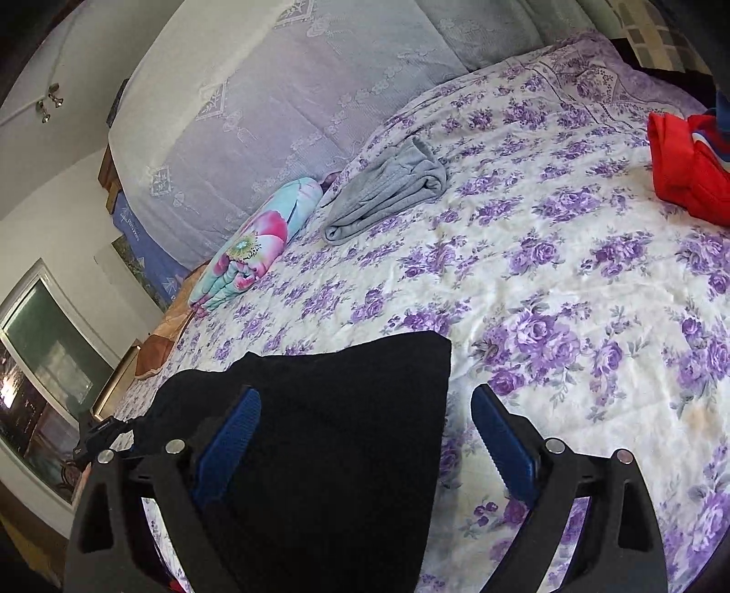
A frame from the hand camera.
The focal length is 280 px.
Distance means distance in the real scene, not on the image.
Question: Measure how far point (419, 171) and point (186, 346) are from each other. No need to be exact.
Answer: roughly 28 in

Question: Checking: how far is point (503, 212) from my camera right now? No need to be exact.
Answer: roughly 10 in

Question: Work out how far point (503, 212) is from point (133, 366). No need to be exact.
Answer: roughly 79 in

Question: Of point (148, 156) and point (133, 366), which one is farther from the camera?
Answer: point (133, 366)

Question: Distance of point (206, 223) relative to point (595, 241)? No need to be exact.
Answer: roughly 50 in

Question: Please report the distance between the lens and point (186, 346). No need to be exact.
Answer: roughly 26 in

